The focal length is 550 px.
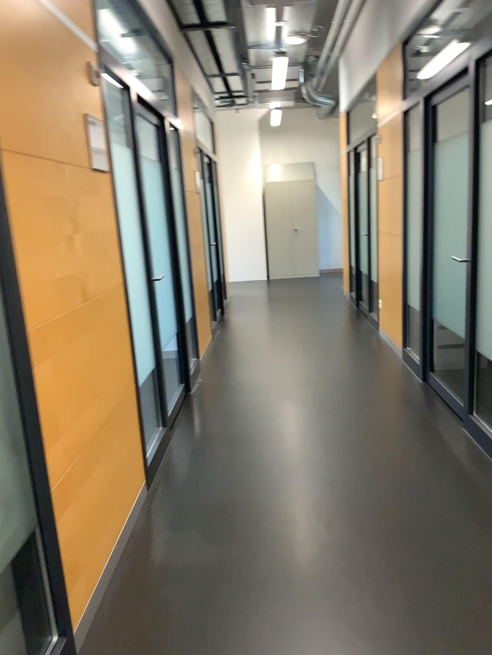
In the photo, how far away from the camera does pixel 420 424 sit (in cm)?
341

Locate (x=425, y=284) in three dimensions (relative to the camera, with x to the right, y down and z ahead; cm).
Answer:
(146, -34, 448)

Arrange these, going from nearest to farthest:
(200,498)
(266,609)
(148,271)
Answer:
(266,609), (200,498), (148,271)

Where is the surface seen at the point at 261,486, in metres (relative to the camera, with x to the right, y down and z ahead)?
(0.07, 0.82, 2.78)

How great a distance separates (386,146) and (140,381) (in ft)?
10.6

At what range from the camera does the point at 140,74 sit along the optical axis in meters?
3.41

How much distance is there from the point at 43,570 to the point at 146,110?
2735 mm

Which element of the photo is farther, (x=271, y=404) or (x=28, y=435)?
(x=271, y=404)

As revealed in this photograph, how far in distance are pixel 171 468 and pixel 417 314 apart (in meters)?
2.55

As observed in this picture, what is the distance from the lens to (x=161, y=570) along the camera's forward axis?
7.12 ft

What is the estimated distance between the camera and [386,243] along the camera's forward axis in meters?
4.93

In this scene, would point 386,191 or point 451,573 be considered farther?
point 386,191

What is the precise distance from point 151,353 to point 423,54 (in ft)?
9.10

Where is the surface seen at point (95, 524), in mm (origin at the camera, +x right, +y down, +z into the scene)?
(-567, 743, 2043)

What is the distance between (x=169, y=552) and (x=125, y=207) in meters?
1.66

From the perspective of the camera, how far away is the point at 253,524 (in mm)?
2439

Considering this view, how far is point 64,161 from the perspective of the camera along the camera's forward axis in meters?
1.92

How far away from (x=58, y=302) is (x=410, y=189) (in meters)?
3.43

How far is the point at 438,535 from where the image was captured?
89.9 inches

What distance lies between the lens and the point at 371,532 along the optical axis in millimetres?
2322

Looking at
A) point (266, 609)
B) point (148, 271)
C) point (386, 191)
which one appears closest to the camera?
point (266, 609)

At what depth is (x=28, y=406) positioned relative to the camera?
156 centimetres
